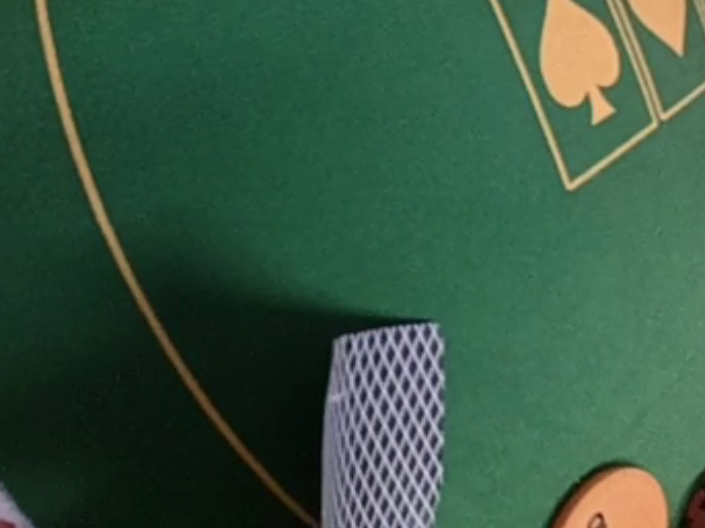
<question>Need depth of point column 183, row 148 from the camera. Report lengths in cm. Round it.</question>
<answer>11cm</answer>
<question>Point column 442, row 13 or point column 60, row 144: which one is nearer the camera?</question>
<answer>point column 60, row 144</answer>
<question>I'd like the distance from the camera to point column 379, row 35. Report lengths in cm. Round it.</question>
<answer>13cm</answer>
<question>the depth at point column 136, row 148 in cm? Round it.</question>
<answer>11cm</answer>
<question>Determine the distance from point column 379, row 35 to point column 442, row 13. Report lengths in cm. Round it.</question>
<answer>2cm</answer>
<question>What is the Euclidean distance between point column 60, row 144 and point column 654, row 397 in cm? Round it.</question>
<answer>16cm</answer>
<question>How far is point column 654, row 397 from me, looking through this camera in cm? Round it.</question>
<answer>17cm</answer>
